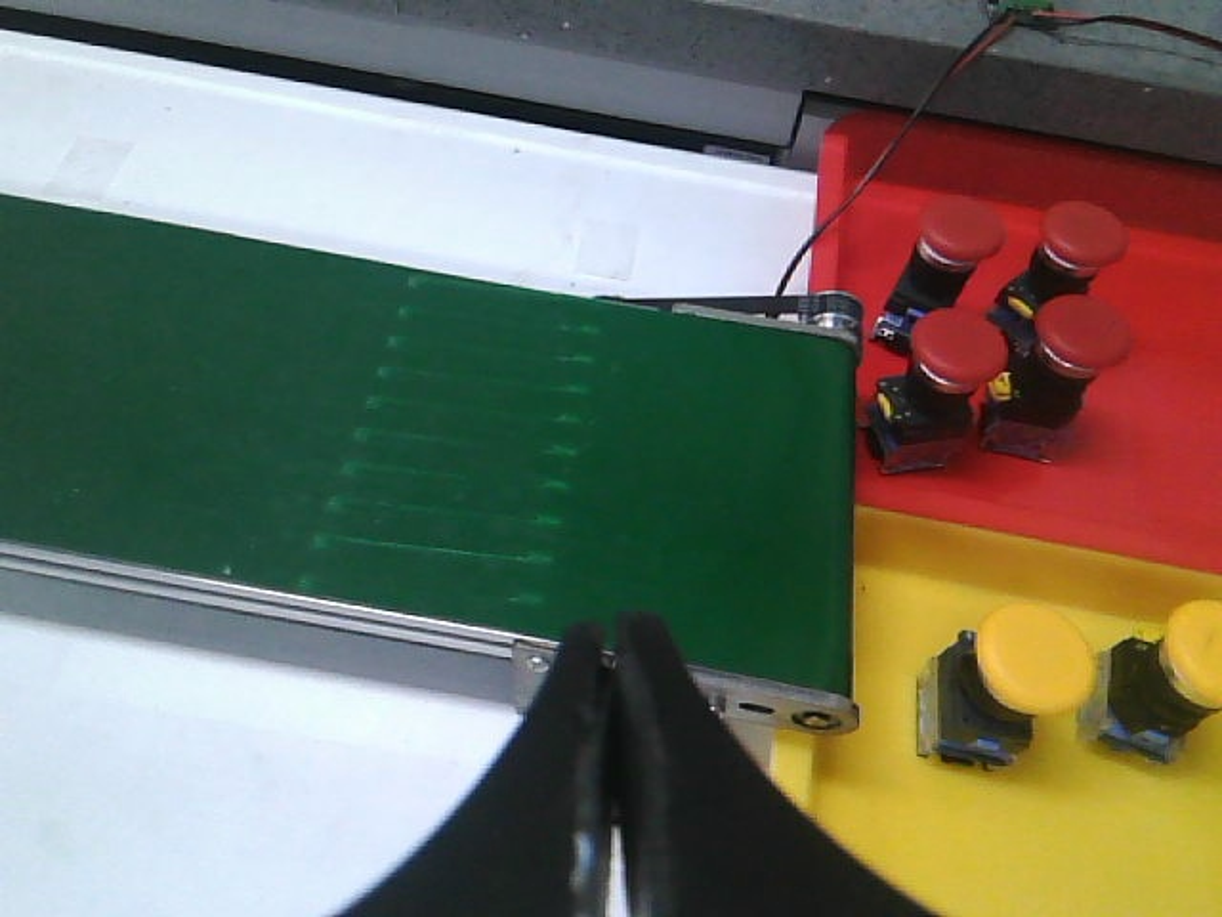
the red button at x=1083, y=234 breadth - 3.5 cm
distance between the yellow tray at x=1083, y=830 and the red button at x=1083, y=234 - 24.3 cm
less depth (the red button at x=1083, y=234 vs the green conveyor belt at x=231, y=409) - The green conveyor belt
